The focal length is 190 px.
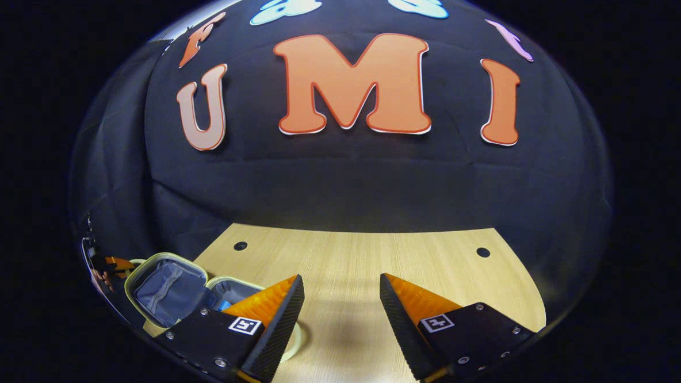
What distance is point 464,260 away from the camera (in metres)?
0.45

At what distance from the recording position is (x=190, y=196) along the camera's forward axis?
0.59 m

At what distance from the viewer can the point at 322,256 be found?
1.751 ft

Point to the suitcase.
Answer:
(167, 282)

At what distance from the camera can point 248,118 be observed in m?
0.42

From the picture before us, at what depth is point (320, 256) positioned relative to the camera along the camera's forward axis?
53.6 centimetres

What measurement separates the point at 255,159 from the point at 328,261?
0.40 m

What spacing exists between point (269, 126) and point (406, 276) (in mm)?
586

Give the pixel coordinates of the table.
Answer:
(370, 256)

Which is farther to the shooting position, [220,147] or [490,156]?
[220,147]

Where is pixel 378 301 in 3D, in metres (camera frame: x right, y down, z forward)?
(0.093, 0.304, 0.371)

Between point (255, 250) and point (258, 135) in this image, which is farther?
point (255, 250)

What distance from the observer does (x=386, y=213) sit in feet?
1.80

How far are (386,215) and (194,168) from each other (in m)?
0.70

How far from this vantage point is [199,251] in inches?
26.78

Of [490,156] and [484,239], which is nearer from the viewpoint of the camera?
[490,156]

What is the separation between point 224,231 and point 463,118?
0.94 meters

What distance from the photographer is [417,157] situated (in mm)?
428

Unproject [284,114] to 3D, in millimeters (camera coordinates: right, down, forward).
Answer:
(-137, -218, 407)
